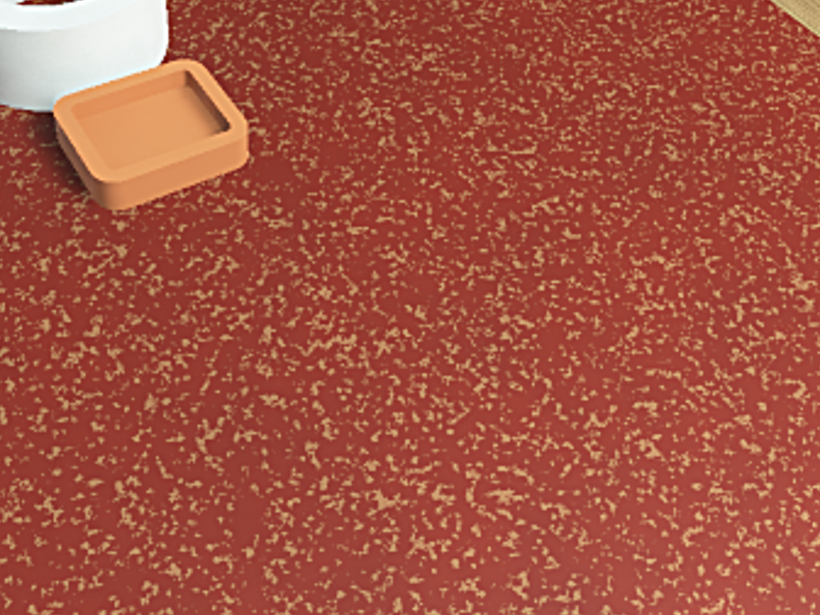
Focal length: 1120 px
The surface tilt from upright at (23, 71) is 0°.
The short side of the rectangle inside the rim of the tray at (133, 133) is 0.048 m.
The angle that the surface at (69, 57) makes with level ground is 90°.
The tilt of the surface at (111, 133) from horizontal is 0°.
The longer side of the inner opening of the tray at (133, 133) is 0.061 m.
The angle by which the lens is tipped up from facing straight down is 39°.
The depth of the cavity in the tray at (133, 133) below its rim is 0.010 m.
